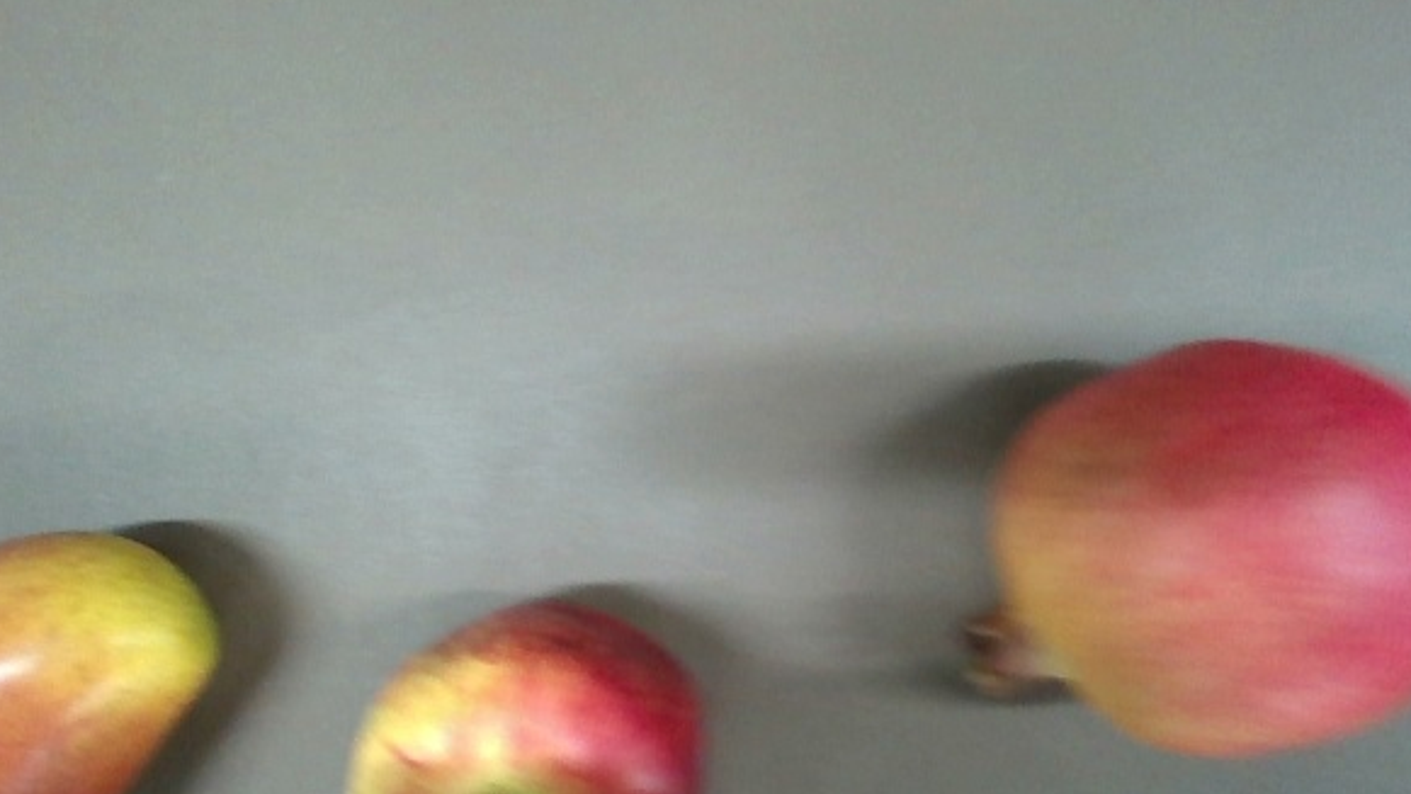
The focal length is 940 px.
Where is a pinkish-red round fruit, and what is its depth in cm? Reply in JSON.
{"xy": [1232, 549], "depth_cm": 14.3}
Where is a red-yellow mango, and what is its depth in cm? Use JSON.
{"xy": [30, 722], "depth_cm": 18.7}
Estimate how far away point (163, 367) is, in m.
0.23
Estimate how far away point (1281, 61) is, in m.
0.20
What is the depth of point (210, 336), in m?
0.23
